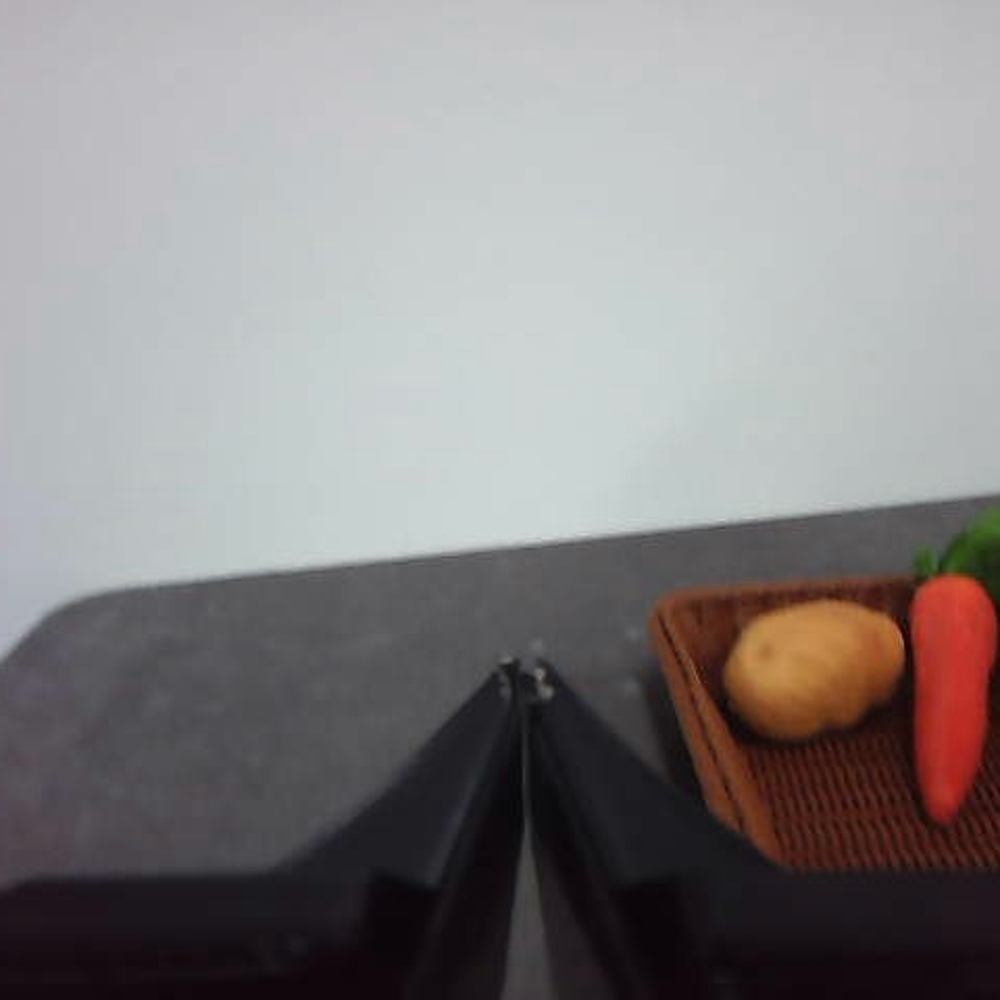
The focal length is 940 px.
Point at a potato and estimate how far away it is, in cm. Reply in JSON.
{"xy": [811, 665], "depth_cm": 43.9}
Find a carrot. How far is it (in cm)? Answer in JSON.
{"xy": [996, 561], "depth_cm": 47.9}
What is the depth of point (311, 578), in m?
0.755
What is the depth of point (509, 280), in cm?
71.8
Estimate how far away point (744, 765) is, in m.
0.435
